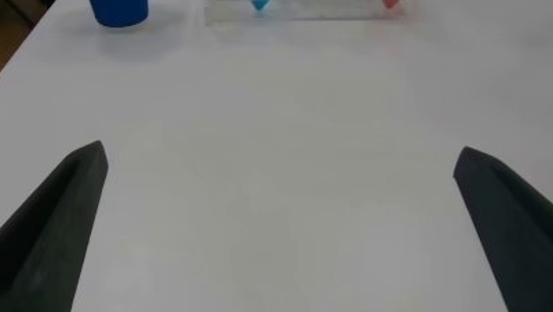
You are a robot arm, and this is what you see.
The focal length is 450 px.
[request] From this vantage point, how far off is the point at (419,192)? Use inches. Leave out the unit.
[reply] 12.6
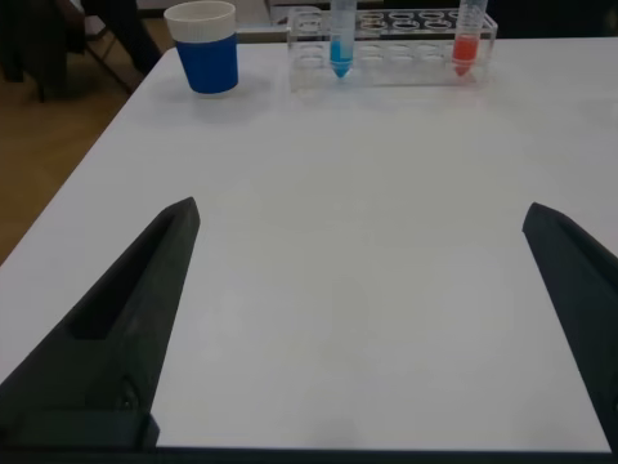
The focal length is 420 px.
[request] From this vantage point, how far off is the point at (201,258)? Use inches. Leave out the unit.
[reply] 12.4
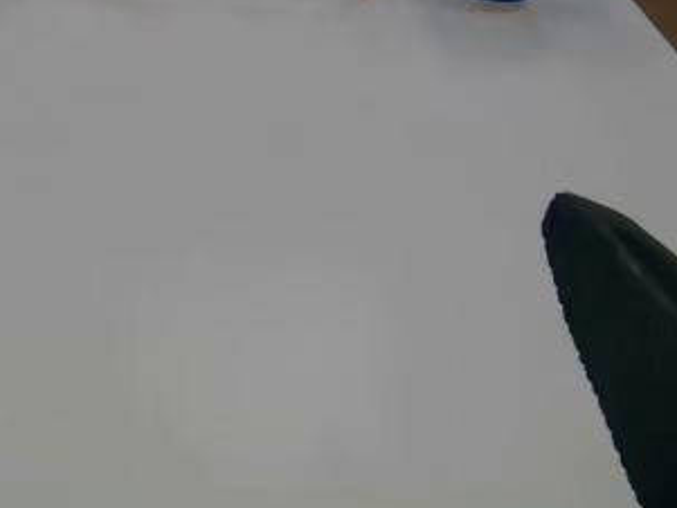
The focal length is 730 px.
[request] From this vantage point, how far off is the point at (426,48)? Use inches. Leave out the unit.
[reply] 18.3
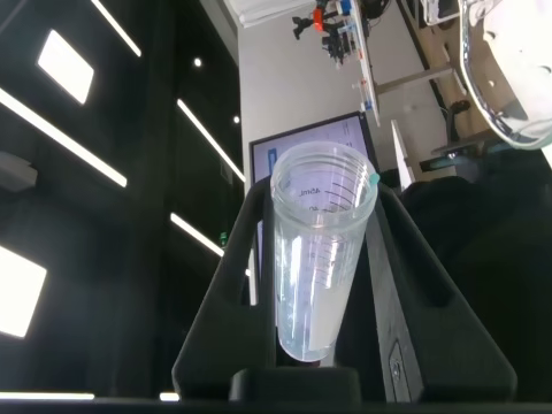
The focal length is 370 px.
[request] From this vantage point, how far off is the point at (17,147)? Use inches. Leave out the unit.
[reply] 146.2
